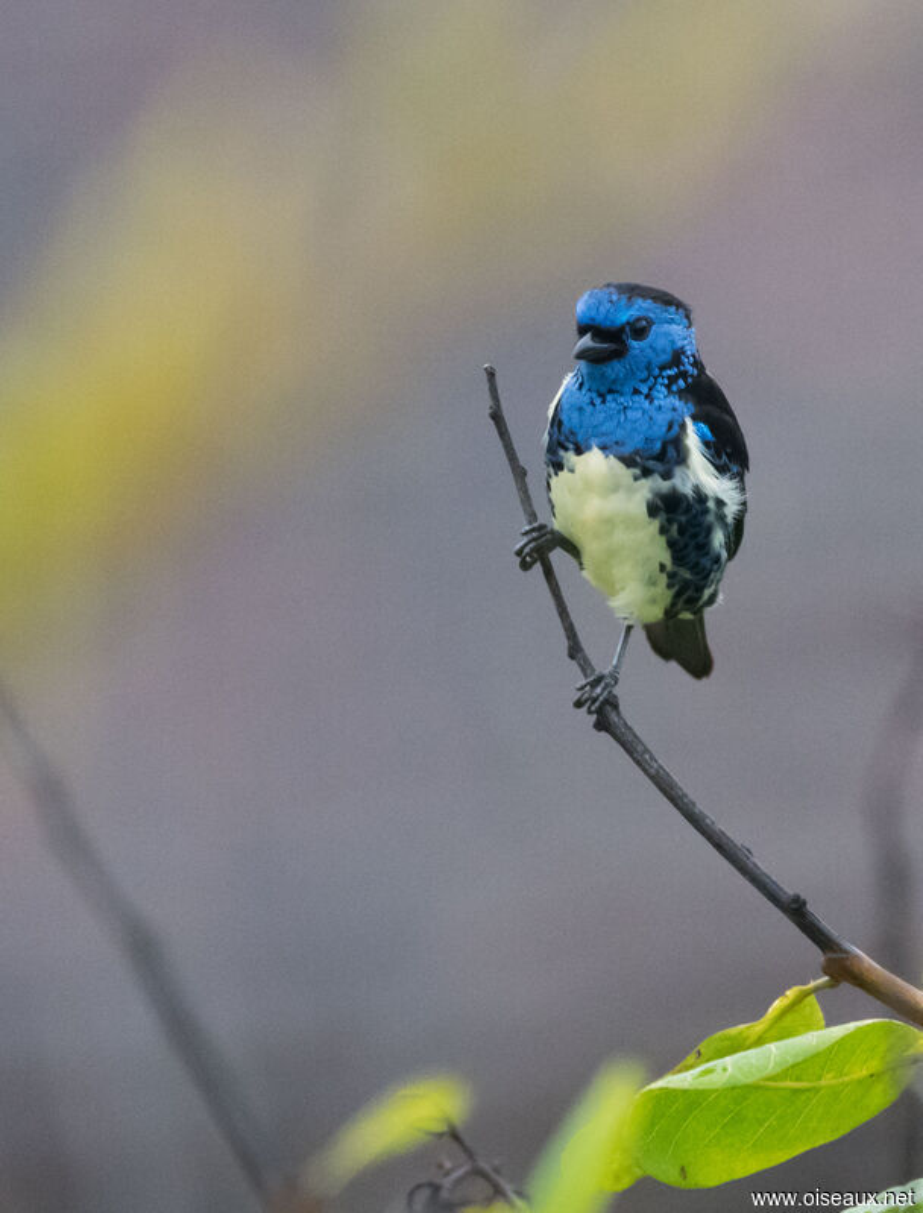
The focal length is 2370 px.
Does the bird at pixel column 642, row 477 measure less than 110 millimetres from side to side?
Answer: yes
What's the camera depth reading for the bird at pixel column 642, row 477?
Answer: about 734 millimetres
